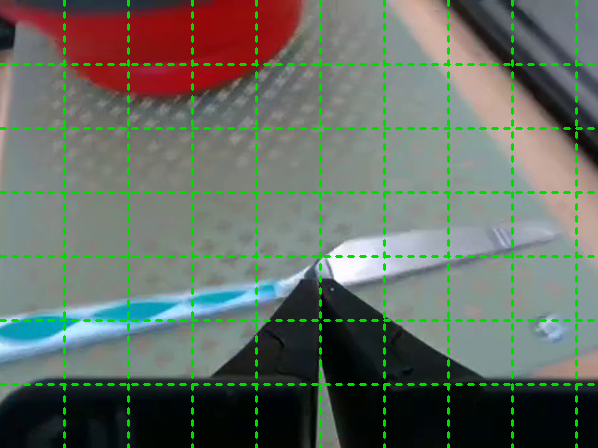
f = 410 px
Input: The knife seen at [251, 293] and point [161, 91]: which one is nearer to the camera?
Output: It looks like the knife seen at [251, 293] is nearer.
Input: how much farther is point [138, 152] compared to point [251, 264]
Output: I'd say 3.2 cm.
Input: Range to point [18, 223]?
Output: Roughly 16.8 cm from the viewpoint.
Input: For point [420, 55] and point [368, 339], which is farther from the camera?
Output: Point [420, 55] is deeper.
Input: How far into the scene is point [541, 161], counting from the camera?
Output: I'd say 37.4 cm.
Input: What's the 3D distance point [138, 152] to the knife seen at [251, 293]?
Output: Just about 9.3 cm.
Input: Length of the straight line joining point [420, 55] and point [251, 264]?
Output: 15.0 cm or so.
